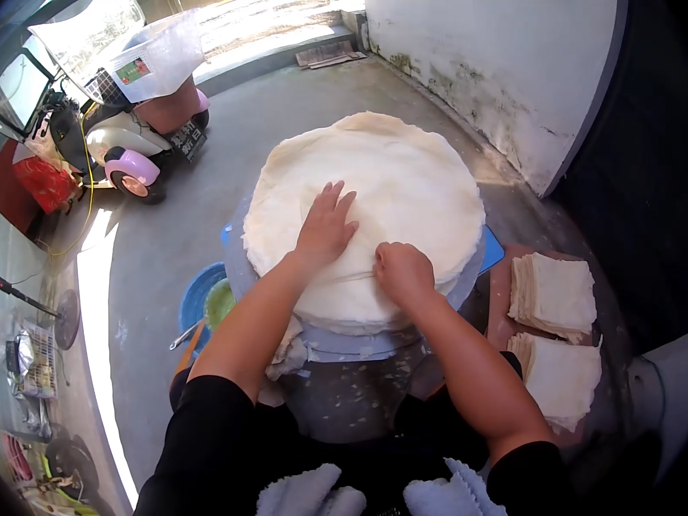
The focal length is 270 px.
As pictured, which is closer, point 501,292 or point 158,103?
point 501,292

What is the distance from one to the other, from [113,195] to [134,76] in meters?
1.24

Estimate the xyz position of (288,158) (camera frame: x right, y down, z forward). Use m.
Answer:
(-0.133, -0.240, 0.599)

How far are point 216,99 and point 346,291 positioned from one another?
201.3cm

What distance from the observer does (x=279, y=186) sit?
0.58 metres

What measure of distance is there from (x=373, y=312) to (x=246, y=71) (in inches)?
85.91

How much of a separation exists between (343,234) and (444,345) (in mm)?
252

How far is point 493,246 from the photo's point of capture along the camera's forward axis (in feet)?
1.79

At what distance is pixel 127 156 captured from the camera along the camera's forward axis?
911 mm

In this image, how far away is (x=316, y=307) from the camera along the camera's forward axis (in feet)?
1.54

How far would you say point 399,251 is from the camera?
417 millimetres

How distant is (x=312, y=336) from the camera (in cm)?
50.0

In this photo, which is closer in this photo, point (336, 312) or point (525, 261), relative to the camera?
point (336, 312)

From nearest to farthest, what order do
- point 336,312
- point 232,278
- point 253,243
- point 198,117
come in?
1. point 336,312
2. point 253,243
3. point 232,278
4. point 198,117

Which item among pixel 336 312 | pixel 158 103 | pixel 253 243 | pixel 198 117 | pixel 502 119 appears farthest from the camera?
pixel 198 117

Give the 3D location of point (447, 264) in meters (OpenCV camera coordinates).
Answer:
(0.183, 0.013, 0.443)

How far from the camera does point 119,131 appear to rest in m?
0.87

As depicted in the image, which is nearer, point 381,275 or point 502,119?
point 381,275

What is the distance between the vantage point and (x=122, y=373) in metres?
0.76

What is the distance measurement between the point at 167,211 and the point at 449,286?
1.36 meters

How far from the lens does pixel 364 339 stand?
48.8cm

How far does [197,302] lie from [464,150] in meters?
1.37

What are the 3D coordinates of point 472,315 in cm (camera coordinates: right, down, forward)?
(43.6, 19.8, 81.3)
